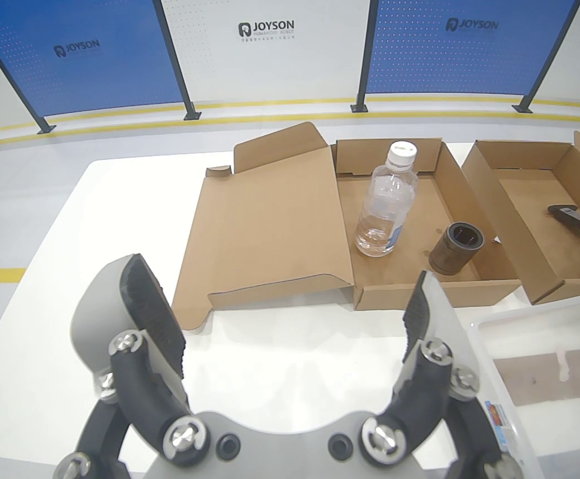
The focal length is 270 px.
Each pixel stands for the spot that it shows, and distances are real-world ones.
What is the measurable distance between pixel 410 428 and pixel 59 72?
318.9 cm

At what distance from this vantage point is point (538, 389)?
309 mm

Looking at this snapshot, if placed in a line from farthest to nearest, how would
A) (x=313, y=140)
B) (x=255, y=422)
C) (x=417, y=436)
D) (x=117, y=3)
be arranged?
(x=117, y=3), (x=313, y=140), (x=255, y=422), (x=417, y=436)

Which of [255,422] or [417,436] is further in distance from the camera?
[255,422]

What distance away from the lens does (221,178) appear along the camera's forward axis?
1.865 ft

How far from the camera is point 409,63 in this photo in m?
2.16

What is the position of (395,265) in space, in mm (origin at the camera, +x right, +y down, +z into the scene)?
(168, 41, 429)

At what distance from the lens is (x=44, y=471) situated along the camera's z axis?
0.27 m

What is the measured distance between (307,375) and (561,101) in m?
3.40

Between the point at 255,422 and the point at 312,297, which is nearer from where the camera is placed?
the point at 255,422

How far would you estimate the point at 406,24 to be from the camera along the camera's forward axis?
195.1 cm

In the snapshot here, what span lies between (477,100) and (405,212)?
2.78 metres

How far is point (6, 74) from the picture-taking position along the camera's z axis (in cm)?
209.3

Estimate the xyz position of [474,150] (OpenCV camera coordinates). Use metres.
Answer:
(0.354, -0.172, 0.518)

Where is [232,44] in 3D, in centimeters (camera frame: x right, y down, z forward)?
(-43.4, -147.6, 206.0)

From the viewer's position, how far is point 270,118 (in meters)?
2.28

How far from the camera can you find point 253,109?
2.39 m

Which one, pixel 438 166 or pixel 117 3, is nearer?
pixel 438 166

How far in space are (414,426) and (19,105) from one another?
3688 millimetres

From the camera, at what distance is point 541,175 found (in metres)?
0.55

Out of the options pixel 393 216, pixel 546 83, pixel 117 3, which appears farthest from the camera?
pixel 546 83

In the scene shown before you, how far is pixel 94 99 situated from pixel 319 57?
1.99 m

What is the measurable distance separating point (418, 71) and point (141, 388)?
2761mm
